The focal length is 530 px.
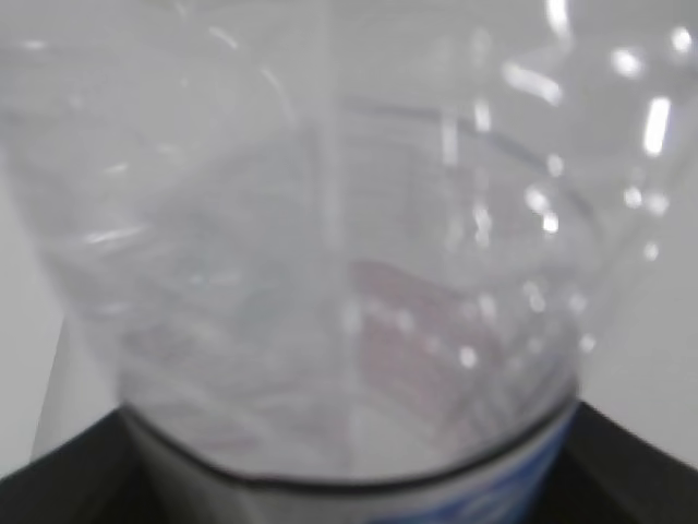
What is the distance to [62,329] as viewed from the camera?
51.0 centimetres

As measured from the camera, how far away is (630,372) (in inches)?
11.85

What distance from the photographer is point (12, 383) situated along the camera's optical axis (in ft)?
1.382

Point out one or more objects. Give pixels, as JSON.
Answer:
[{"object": "clear bottle wall", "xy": [328, 274]}]

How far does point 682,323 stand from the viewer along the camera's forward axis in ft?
0.984

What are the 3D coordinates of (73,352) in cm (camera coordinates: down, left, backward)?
(10.1, 25.4, -49.4)

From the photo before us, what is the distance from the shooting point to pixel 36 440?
45.5 centimetres

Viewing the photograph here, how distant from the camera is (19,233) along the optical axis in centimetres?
44.6

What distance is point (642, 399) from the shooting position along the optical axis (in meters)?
0.294

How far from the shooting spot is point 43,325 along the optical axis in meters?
0.475
